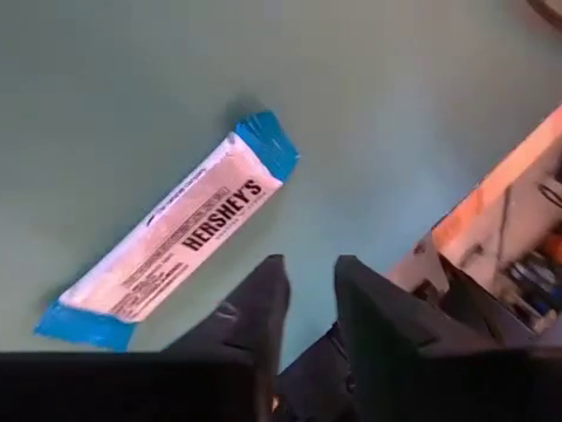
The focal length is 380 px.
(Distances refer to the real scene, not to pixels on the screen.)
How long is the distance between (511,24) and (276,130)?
0.114 metres

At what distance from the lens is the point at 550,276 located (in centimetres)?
313.9

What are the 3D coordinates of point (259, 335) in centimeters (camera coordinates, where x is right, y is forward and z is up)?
(-0.4, 6.3, -2.1)

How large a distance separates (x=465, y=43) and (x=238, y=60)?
0.098 metres

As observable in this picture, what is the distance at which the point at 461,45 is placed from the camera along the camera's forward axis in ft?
0.474

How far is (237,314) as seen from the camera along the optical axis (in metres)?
0.070

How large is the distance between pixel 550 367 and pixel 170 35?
0.288 feet

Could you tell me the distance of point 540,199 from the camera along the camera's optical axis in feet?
10.249

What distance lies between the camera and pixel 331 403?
143 mm

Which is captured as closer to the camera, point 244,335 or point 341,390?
point 244,335

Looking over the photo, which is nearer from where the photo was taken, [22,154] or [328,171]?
[22,154]

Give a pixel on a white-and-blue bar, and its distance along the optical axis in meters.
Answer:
[171,240], 0.117 meters

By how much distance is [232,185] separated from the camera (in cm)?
11.9

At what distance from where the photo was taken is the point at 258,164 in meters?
0.119

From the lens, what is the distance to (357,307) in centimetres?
8.6

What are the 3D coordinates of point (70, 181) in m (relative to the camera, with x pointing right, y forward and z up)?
(-0.051, 0.092, 0.007)

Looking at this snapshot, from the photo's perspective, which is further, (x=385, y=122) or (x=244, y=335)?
(x=385, y=122)

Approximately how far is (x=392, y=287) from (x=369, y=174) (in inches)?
3.37
